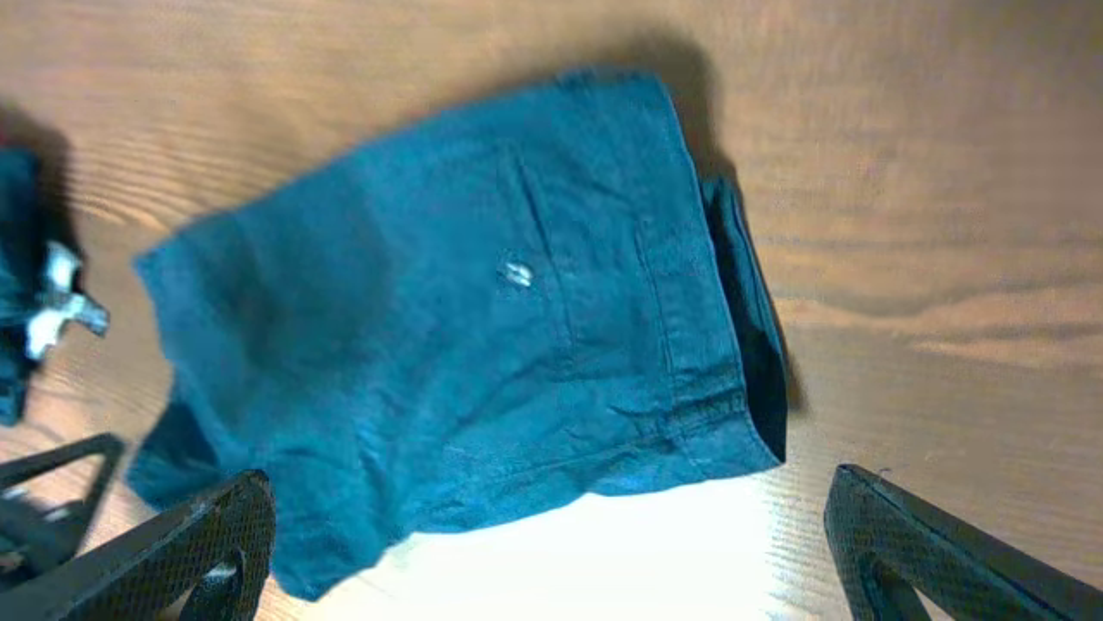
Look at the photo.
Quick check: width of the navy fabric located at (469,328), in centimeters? 26.8 centimeters, roughly.
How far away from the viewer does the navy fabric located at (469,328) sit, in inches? It's about 14.3 inches away.
